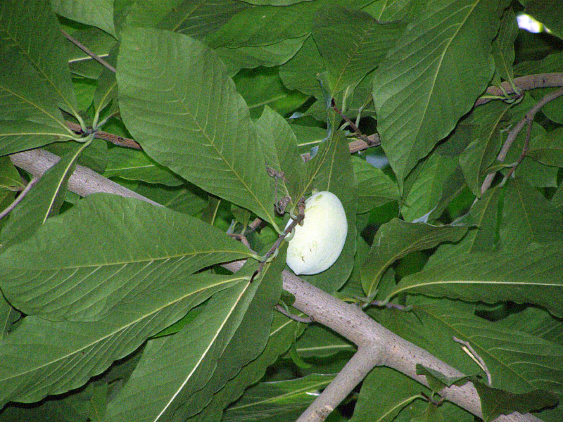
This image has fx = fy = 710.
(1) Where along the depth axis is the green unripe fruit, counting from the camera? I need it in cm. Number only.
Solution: 67.7
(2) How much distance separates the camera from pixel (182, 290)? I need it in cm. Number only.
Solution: 66.0
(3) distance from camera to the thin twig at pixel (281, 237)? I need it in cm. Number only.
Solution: 67.5
